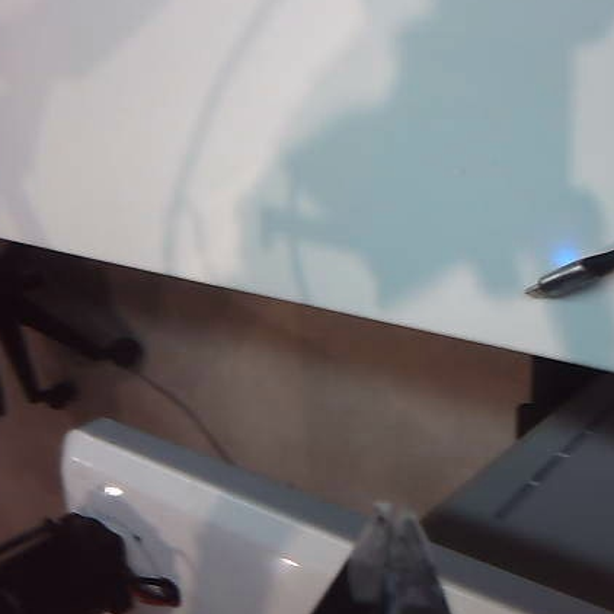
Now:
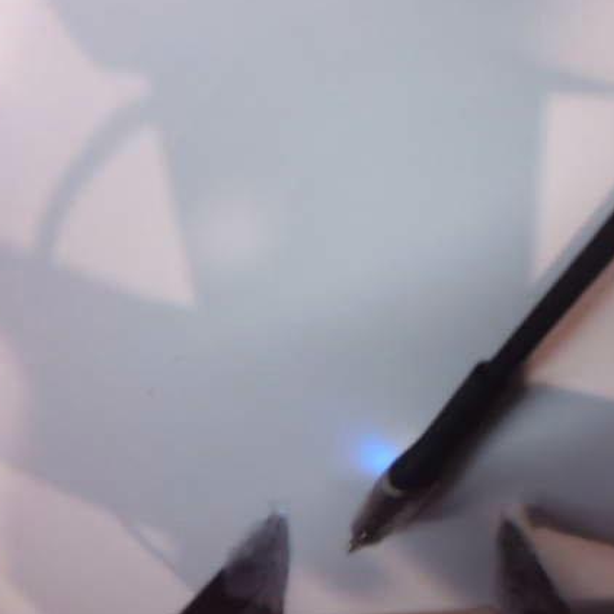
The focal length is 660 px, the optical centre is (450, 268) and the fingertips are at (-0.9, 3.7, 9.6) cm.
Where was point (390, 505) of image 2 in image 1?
[574, 274]
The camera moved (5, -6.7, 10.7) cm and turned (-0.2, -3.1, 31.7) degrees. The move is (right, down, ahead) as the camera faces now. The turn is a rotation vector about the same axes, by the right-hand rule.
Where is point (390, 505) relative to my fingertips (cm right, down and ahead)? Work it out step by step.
Match in image 1: (574, 274)
Lens distortion: small
With the camera's turn undone = (574, 274) rotated by (0.2, 3.1, -31.7) degrees = (593, 195)
Parallax in y = 195 - 505 = -310 px
Pixels from centre = 195 - 268 = -73 px
Depth = (focal length · move down - pixels from centre · move ahead) / parallax = (660 · (-6.7) - (-73) · 10.7) / (-310) = (-4422 - (-781.1)) / (-310) = -3640.9 / (-310) = 11.7 cm
Right of the camera = (x - centre x) · depth / focal length = (390 - 450) · 11.7 / 660 = -1.1 cm
Down from the camera = (y - centre y) · depth / focal length = (505 - 268) · 11.7 / 660 = 4.2 cm
Offset = (right, down, depth) - fingertips = (-1.1, 4.2, 11.7) - (-0.9, 3.7, 9.6) = (-0.2, 0.5, 2.1) cm
Between the fingers? no
